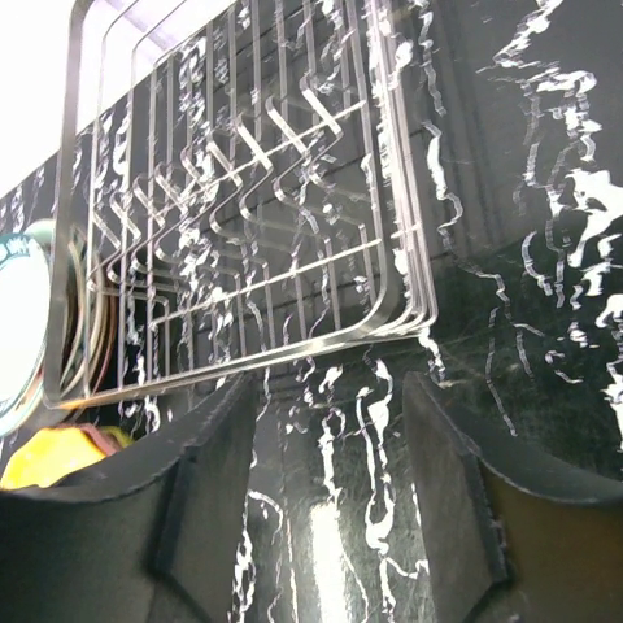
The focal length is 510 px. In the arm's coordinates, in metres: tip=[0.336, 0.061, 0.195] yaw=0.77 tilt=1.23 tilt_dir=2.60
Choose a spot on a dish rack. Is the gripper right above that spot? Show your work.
Dish rack: at (247, 201)
Where the gripper would land: (517, 420)
Offset right in the picture ≈ -0.218 m
Offset up in the picture ≈ 0.205 m
Picture right, in the arm's axes = (cos(yaw), sin(yaw)) = (cos(0.77), sin(0.77)) = (0.718, 0.696)
Picture up, in the arm's axes = (-sin(yaw), cos(yaw)) = (-0.696, 0.718)
Move = offset right · picture right + offset up · picture up = -0.218 · (0.718, 0.696) + 0.205 · (-0.696, 0.718) = (-0.299, -0.005) m
Target = tip + move = (0.336, 0.061) + (-0.299, -0.005) = (0.037, 0.056) m
Length of the move = √((-0.299)² + (-0.005)²) = 0.299 m
Lined up (within 0.02 m)? 0.299 ≥ 0.02, so no
